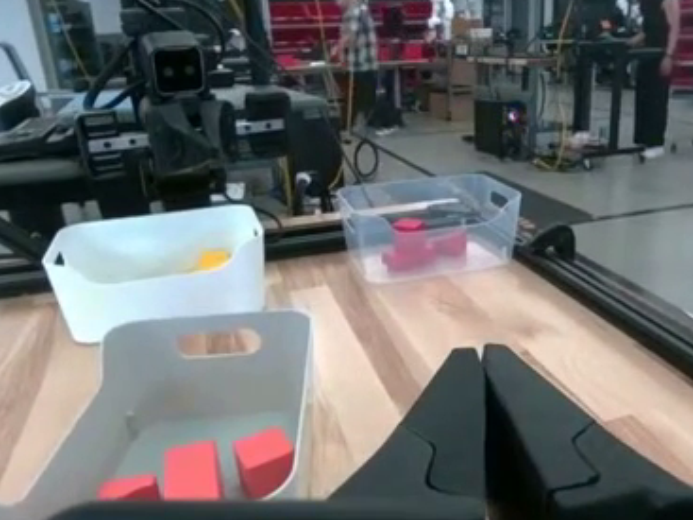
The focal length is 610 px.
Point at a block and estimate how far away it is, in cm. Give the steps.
Location: (193, 483)
Opposite edges: (165, 470), (219, 470)
Apparent span = 219 - 165 = 54 px
Actual span ~ 3.1 cm
Depth = focal length * actual span / apparent span = 610 * 3.1 / 54 = 35.0 cm
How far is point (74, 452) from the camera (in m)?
0.34
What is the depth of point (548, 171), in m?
4.73
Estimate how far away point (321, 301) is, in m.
0.64
